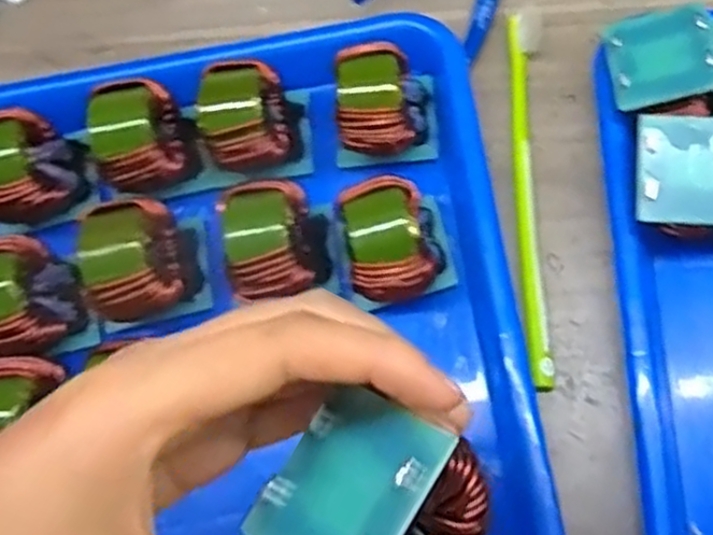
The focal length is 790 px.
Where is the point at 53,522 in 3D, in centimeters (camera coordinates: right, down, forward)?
(-6.1, 5.2, 18.9)

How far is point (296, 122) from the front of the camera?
15.53 inches

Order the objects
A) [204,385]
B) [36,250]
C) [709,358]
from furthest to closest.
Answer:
[36,250], [709,358], [204,385]

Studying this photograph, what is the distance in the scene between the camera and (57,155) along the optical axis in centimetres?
40.3

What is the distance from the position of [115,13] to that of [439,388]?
350mm

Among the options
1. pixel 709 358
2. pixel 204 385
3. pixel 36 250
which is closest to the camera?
pixel 204 385

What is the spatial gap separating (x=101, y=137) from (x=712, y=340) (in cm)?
28.3

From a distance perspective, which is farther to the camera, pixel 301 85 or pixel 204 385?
pixel 301 85

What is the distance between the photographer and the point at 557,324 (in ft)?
1.148

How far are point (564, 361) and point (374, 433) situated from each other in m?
0.163

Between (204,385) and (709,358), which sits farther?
(709,358)

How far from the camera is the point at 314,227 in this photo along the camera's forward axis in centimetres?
38.2

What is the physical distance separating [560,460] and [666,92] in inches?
6.48

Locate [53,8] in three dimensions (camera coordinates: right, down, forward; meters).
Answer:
(-0.159, -0.142, 0.464)

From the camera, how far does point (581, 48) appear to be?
1.253ft

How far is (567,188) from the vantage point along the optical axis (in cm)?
37.1

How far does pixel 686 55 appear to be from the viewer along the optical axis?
1.049ft

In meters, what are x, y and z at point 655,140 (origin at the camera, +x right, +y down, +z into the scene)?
(0.123, -0.052, 0.309)

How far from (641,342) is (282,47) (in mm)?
214

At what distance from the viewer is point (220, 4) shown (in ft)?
1.442

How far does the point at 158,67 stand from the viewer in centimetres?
39.4

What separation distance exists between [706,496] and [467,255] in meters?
0.144
